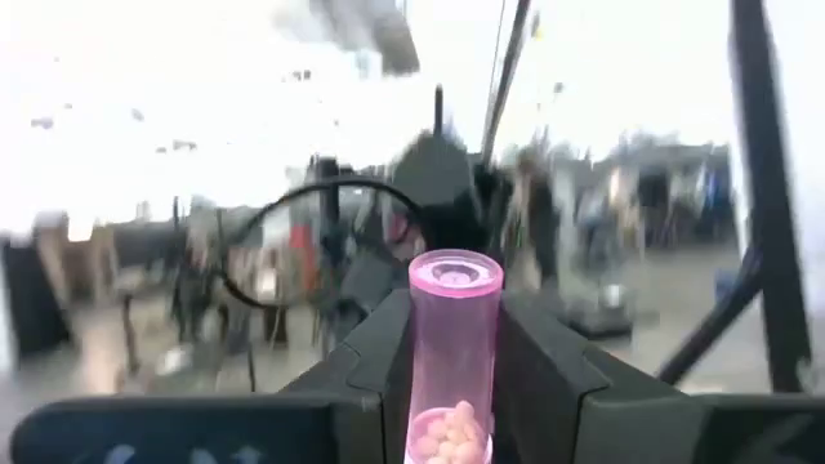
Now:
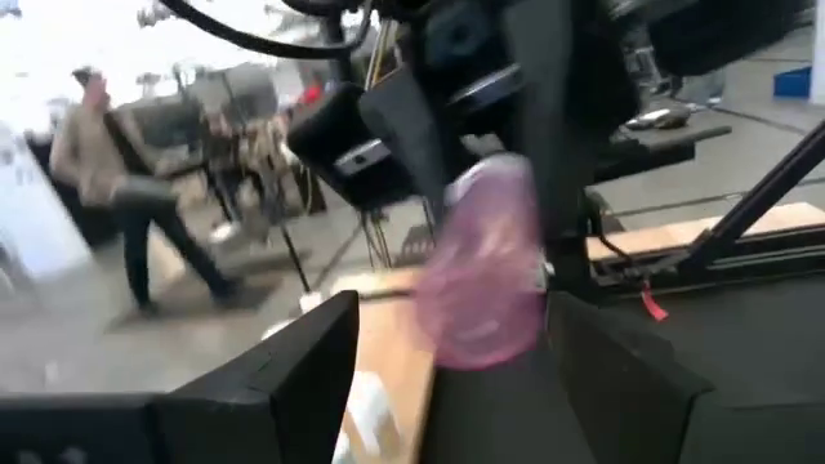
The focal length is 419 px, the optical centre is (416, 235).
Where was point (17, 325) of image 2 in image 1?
out of view
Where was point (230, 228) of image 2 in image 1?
[182, 355]
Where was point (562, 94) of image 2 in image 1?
moved
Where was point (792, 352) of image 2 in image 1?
out of view
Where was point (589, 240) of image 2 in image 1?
hidden
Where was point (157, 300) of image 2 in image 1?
hidden
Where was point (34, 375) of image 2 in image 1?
out of view
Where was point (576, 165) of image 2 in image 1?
moved
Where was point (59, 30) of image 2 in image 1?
[80, 154]
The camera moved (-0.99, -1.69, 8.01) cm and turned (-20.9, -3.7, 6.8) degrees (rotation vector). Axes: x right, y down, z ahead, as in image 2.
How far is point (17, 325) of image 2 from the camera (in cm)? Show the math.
In image 1: out of view, so can't triangulate
Depth by eye ≈ 369.9 cm
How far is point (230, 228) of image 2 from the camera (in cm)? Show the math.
In image 1: (182, 355)
Lens distortion: small
Corrected for the turn = (182, 355) rotated by (20.9, 3.7, -6.8) degrees = (232, 221)
Parallax in y = 221 - 228 = -7 px, too small to triangulate
Depth by eye ≈ 402.3 cm
